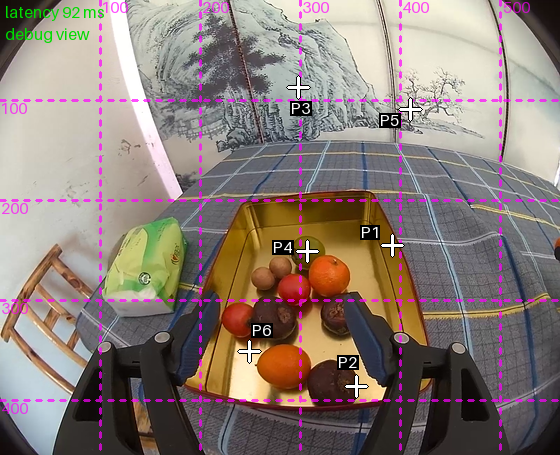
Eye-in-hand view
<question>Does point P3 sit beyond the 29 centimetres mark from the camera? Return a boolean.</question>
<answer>true</answer>
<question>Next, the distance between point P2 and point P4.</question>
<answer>13.9 centimetres</answer>
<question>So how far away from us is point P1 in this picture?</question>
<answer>19.4 centimetres</answer>
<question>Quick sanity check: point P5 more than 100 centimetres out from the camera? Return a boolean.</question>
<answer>false</answer>
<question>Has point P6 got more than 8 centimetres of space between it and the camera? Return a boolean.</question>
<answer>true</answer>
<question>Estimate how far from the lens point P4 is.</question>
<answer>22.1 centimetres</answer>
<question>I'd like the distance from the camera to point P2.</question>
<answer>12.0 centimetres</answer>
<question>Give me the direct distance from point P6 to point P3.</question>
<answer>74.7 centimetres</answer>
